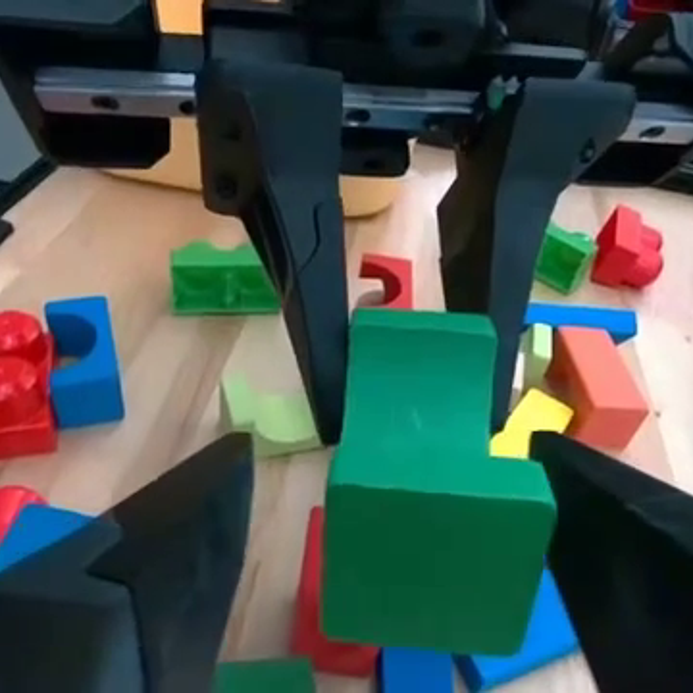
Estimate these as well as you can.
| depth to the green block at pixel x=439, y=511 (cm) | 8.2 |
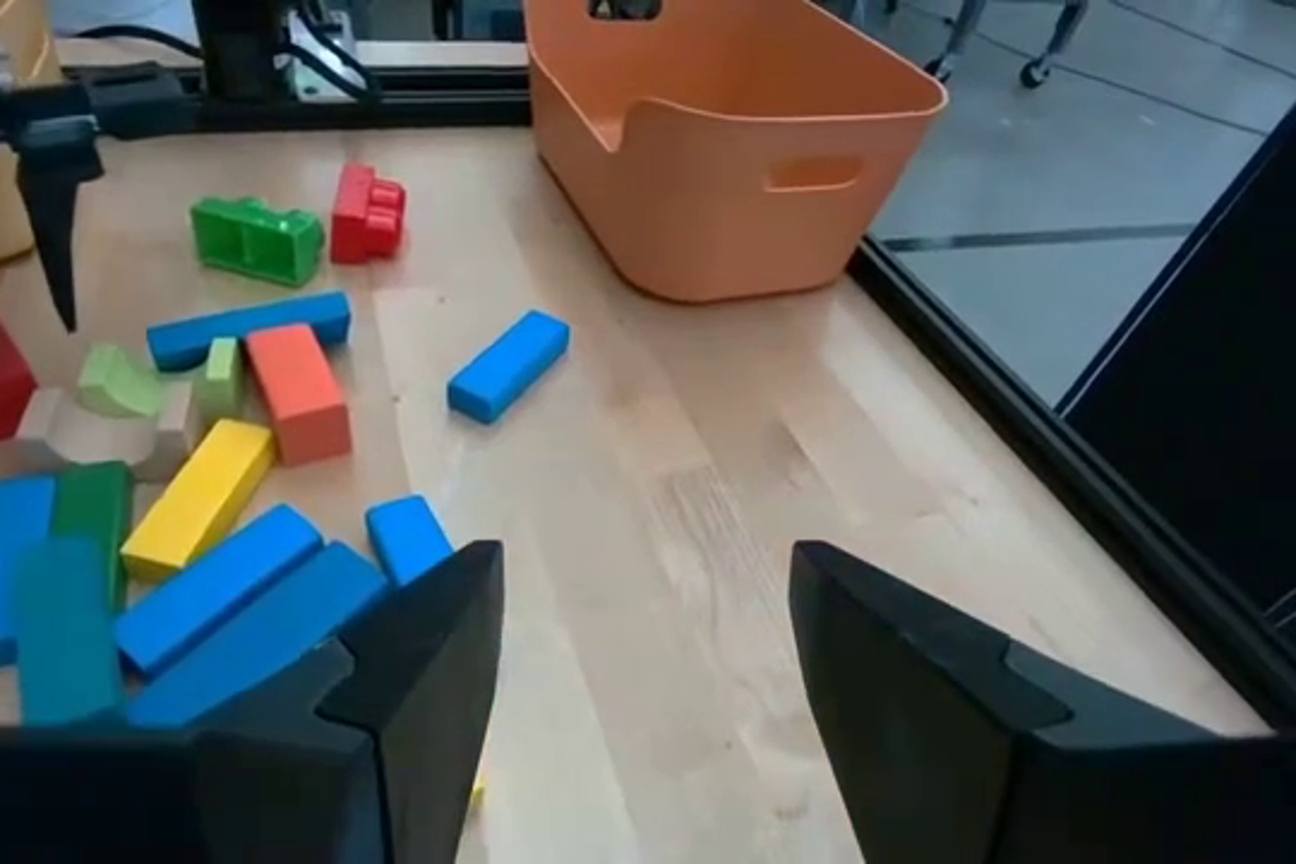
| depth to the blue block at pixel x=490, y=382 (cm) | 36.7 |
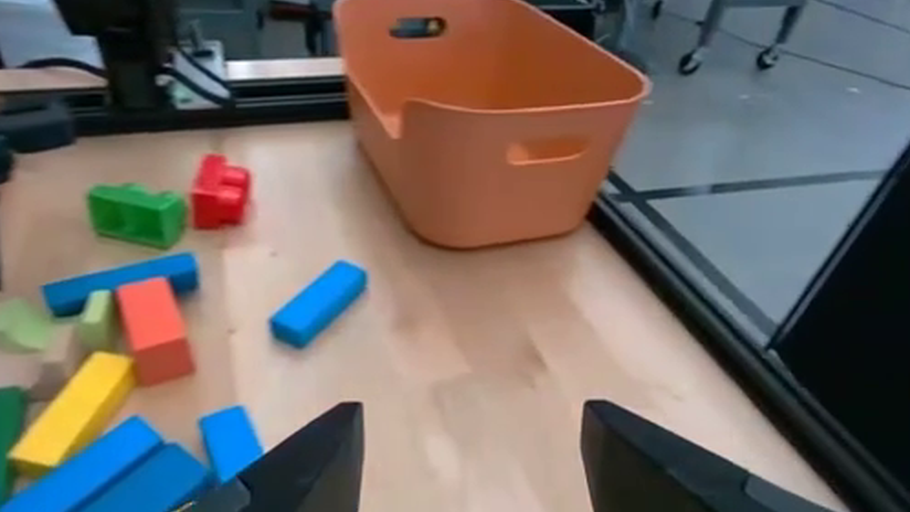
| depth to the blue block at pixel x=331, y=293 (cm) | 38.9 |
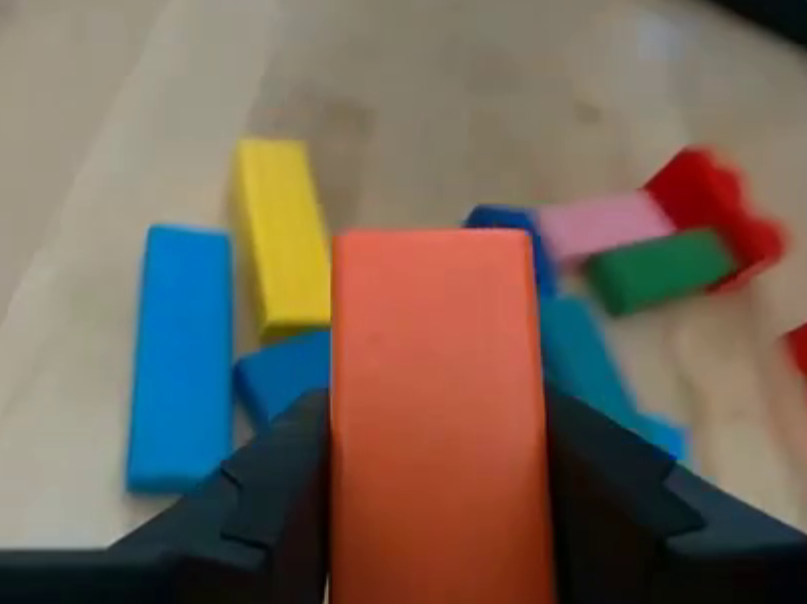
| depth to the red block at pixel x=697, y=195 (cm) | 29.2 |
